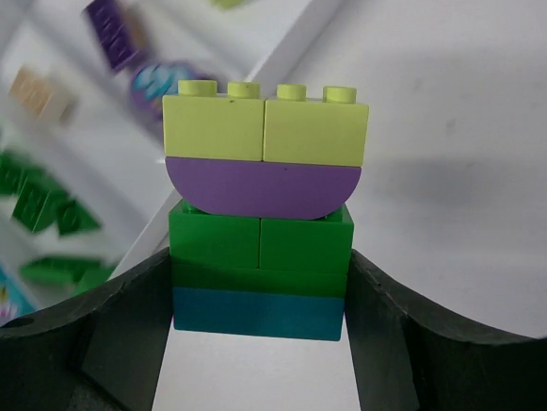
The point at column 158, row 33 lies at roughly 313 mm from the camera.
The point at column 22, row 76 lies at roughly 334 mm from the camera.
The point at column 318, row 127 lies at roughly 114 mm from the camera.
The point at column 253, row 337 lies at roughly 300 mm from the camera.
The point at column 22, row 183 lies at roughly 338 mm from the camera.
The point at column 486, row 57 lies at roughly 242 mm from the camera.
